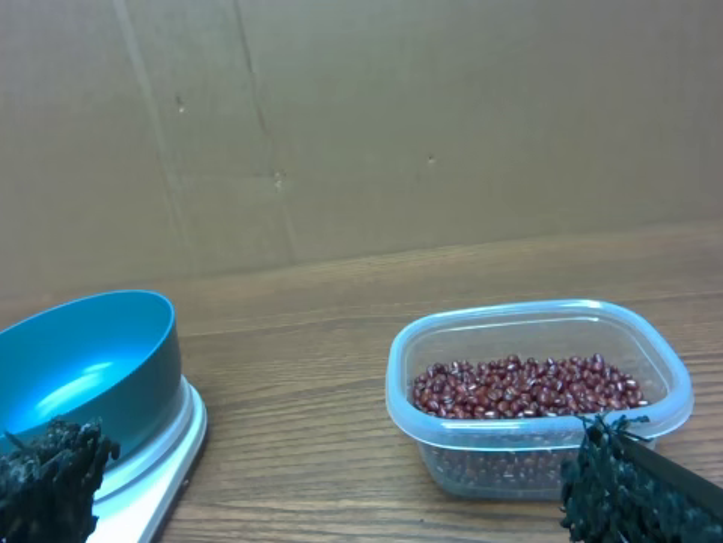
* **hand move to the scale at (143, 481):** 5.2 in left / 7.4 in down / 6.3 in forward.
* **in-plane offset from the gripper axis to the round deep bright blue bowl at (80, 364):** 8.7 in left / 6.7 in down.
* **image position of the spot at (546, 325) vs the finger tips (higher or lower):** Higher.
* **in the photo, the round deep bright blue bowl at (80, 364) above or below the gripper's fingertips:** Above.
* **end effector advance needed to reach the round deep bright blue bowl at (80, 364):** 10.5 in.
